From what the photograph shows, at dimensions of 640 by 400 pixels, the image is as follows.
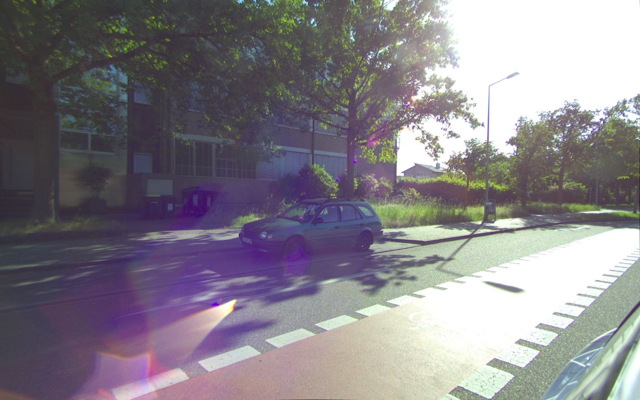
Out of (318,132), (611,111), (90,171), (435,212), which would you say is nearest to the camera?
(90,171)

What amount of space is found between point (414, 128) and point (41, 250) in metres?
16.8

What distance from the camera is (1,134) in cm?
1463

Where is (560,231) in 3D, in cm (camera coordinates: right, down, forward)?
(1123, 155, 1518)

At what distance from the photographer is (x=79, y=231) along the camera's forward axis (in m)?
8.76

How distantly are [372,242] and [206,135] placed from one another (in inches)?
534

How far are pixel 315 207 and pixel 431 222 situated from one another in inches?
367

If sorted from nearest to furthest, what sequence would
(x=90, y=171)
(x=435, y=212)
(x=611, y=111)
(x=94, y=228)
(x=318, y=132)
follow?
(x=94, y=228), (x=90, y=171), (x=435, y=212), (x=318, y=132), (x=611, y=111)

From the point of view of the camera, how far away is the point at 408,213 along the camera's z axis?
16580 millimetres

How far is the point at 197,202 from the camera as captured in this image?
1652 centimetres

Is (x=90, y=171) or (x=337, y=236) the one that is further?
(x=90, y=171)

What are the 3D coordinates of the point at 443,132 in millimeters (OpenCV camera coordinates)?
(6290, -3005, 16258)

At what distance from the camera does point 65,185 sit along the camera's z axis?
15.5m

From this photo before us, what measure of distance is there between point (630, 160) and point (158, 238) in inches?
1434

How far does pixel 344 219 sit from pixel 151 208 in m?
9.55

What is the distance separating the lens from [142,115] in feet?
59.4

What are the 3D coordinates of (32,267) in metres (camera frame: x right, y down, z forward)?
(-5.21, 1.26, 6.10)

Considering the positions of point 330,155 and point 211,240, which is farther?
point 330,155

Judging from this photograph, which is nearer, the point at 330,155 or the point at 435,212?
the point at 435,212

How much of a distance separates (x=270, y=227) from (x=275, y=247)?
17.6 inches

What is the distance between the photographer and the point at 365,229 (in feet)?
31.4

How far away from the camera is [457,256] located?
28.4 ft

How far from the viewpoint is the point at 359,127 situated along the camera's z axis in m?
15.2
